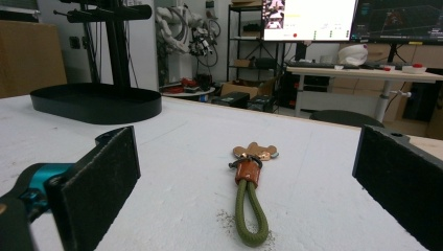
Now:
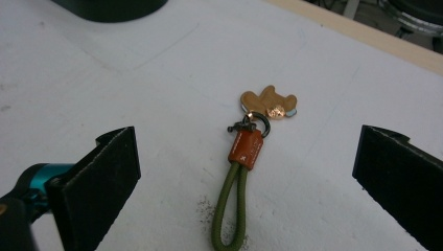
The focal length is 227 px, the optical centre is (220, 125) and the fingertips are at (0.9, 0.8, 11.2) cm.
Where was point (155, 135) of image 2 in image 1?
[166, 178]
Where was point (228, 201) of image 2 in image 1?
[245, 206]
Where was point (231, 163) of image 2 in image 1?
[238, 184]
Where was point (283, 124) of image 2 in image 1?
[271, 162]
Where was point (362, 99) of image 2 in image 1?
[323, 146]
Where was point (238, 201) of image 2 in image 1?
[253, 204]
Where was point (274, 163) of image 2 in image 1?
[273, 183]
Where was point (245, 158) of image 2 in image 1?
[249, 175]
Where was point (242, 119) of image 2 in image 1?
[239, 157]
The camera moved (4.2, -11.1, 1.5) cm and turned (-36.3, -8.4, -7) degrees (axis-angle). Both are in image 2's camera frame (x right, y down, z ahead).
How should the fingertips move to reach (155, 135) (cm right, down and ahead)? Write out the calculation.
In image 1: (166, 178)
Lens distortion: small
With the camera's turn undone = (166, 178) rotated by (36.3, 8.4, 7) degrees = (202, 23)
Shift in y = 23 - 135 = -112 px
Pixels from centre = 23 - 125 = -102 px
Depth = (focal length * move down - pixels from centre * move ahead) / shift = (227 * (-11.1) - (-102) * 1.5) / (-112) = (-2519.7 - (-153)) / (-112) = -2366.7 / (-112) = 21.1 cm
Right of the camera = (x - centre x) * depth / focal length = (155 - 220) * 21.1 / 227 = -6.0 cm
Down from the camera = (y - centre y) * depth / focal length = (135 - 125) * 21.1 / 227 = 0.9 cm
From the fingertips = (right, down, depth) - fingertips = (-6.0, 0.9, 21.1) - (0.9, 0.8, 11.2) = (-6.9, 0.1, 9.9) cm
Would the fingertips close on that exact spot? no
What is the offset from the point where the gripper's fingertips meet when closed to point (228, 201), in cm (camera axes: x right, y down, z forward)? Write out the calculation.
In image 1: (245, 206)
Lens distortion: small
With the camera's turn undone = (245, 206) rotated by (36.3, 8.4, 7) degrees = (278, 62)
Shift in y = 62 - 201 = -139 px
Pixels from centre = 62 - 125 = -63 px
Depth = (focal length * move down - pixels from centre * move ahead) / shift = (227 * (-11.1) - (-63) * 1.5) / (-139) = (-2519.7 - (-94.5)) / (-139) = -2425.2 / (-139) = 17.4 cm
Right of the camera = (x - centre x) * depth / focal length = (228 - 220) * 17.4 / 227 = 0.6 cm
Down from the camera = (y - centre y) * depth / focal length = (201 - 125) * 17.4 / 227 = 5.8 cm
From the fingertips = (right, down, depth) - fingertips = (0.6, 5.8, 17.4) - (0.9, 0.8, 11.2) = (-0.3, 5.0, 6.2) cm
Would the fingertips close on that exact spot? no
